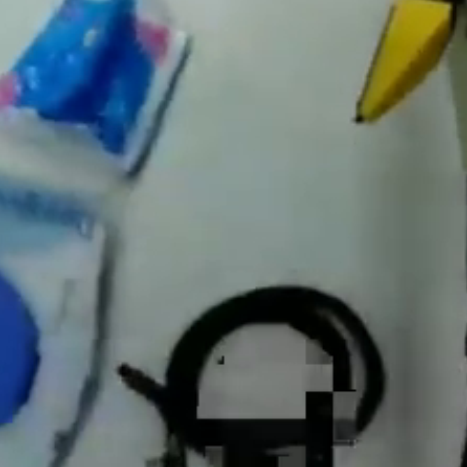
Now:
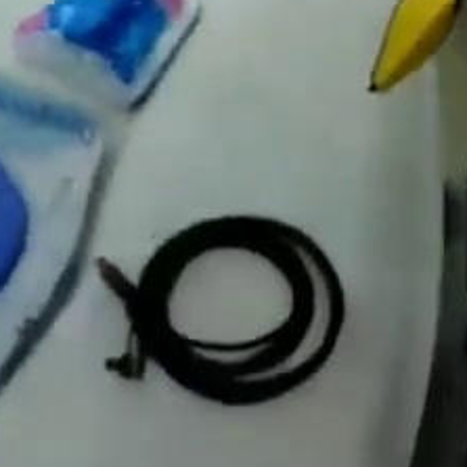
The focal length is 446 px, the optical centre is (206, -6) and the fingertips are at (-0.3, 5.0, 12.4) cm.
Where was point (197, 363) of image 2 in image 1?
[238, 448]
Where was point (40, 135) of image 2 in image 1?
[33, 230]
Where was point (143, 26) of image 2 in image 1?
[128, 79]
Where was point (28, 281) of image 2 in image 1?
[49, 396]
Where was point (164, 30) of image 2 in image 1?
[151, 79]
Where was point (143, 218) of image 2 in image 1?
[158, 306]
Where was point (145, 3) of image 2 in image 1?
[127, 46]
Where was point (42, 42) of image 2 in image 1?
[17, 118]
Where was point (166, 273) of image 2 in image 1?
[193, 358]
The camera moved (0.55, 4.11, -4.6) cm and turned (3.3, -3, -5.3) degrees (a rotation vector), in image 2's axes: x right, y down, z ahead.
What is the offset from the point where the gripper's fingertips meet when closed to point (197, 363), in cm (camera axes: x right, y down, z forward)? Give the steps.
In image 1: (238, 448)
Lens distortion: too large to triangulate
Depth ≈ 14.9 cm
Right of the camera ≈ -0.4 cm
Down from the camera ≈ 16.6 cm
Offset = (right, down, depth) - fingertips = (-0.4, 16.6, 14.9) - (-0.3, 5.0, 12.4) = (-0.1, 11.6, 2.5) cm
Between the fingers? no
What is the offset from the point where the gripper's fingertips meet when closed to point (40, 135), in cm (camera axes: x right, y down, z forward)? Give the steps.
In image 1: (33, 230)
Lens distortion: too large to triangulate
Depth ≈ 23.4 cm
Right of the camera ≈ -9.5 cm
Down from the camera ≈ 8.1 cm
Offset = (right, down, depth) - fingertips = (-9.5, 8.1, 23.4) - (-0.3, 5.0, 12.4) = (-9.2, 3.1, 11.0) cm
Between the fingers? no
